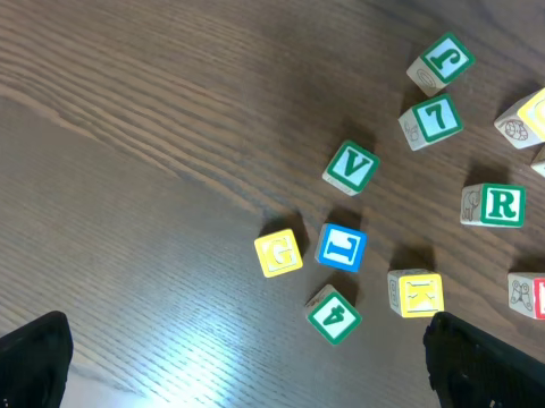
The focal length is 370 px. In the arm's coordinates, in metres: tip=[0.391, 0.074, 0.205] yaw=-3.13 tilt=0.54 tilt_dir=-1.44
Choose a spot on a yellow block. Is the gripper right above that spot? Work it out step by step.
Yellow block: pixel (276, 245)
Spot straight below the gripper: (259, 268)
Gap right in the picture ≈ 0.012 m
Gap up in the picture ≈ 0.018 m
Picture right, in the arm's axes = (cos(yaw), sin(yaw)) = (cos(-3.13), sin(-3.13)) = (-1.000, -0.012)
Picture up, in the arm's axes = (-sin(yaw), cos(yaw)) = (0.012, -1.000)
Move = gap right × picture right + gap up × picture up = 0.012 × (-1.000, -0.012) + 0.018 × (0.012, -1.000) = (-0.012, -0.018) m
Target = tip + move = (0.391, 0.074) + (-0.012, -0.018) = (0.379, 0.056) m
Distance to move = √((-0.012)² + (-0.018)²) = 0.022 m
Lined up (within 0.02 m)? 0.022 ≥ 0.02, so no
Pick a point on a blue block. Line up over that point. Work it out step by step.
Blue block: pixel (341, 245)
Spot straight below the gripper: (259, 268)
Gap right in the picture ≈ 0.059 m
Gap up in the picture ≈ 0.018 m
Picture right, in the arm's axes = (cos(yaw), sin(yaw)) = (cos(-3.13), sin(-3.13)) = (-1.000, -0.012)
Picture up, in the arm's axes = (-sin(yaw), cos(yaw)) = (0.012, -1.000)
Move = gap right × picture right + gap up × picture up = 0.059 × (-1.000, -0.012) + 0.018 × (0.012, -1.000) = (-0.059, -0.019) m
Target = tip + move = (0.391, 0.074) + (-0.059, -0.019) = (0.332, 0.055) m
Distance to move = √((-0.059)² + (-0.019)²) = 0.062 m
Lined up already (within 0.02 m)? 0.062 ≥ 0.02, so no
